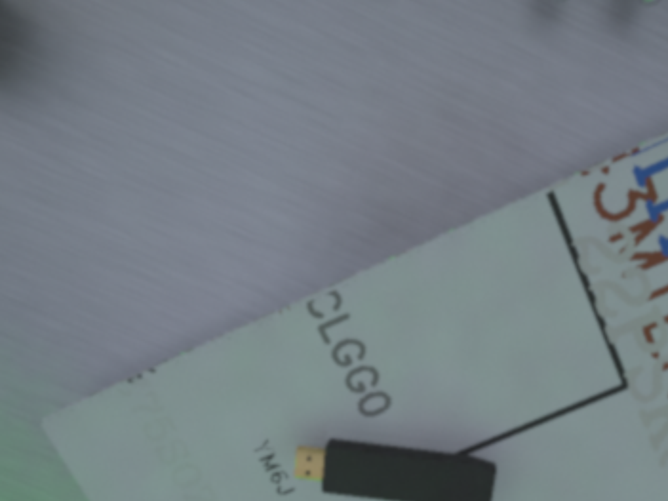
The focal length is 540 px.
Is distance camera to the plug at (398,475) smaller than 7.8 cm? (Y/N) -> N.
How far does the book at (602,421) lie from the point of view of this shot? Give it in cm. Digits only. -> 11
Work out how far the plug at (398,475) is from the book at (602,421). Give it in cm. Digits only. -> 5
How far apart are pixel (347,84) and pixel (105,393) in real space, point to point? Give it in cm. Digits only. -> 9
Checking: how far is pixel (429,324) from my camera right now? Give it in cm. Digits only. -> 12
Q: distance between pixel (337,216) and pixel (406,109)? Give it in cm. Digits only. -> 3
